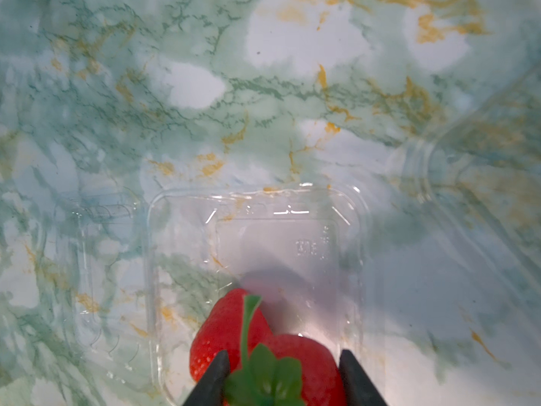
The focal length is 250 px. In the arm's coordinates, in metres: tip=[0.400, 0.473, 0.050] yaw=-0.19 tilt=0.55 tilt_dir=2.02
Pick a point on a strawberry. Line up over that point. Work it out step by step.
Strawberry: at (308, 375)
Where the gripper would land: (278, 364)
Error right in the picture: about 0.015 m
Error up in the picture: about 0.008 m (measured parallel to the ground, though from here the point appears below the landing spot)
Picture right, in the arm's axes = (cos(yaw), sin(yaw)) = (cos(-0.19), sin(-0.19)) = (0.982, -0.189)
Picture up, in the arm's axes = (-sin(yaw), cos(yaw)) = (0.189, 0.982)
Move = error right * picture right + error up * picture up = 0.015 * (0.982, -0.189) + 0.008 * (0.189, 0.982) = (0.016, 0.005) m
Target = tip + move = (0.400, 0.473) + (0.016, 0.005) = (0.416, 0.478) m
Length of the move = sqrt(0.016^2 + 0.005^2) = 0.017 m
Lined up before the move (within 0.02 m)? 0.017 < 0.02, so yes
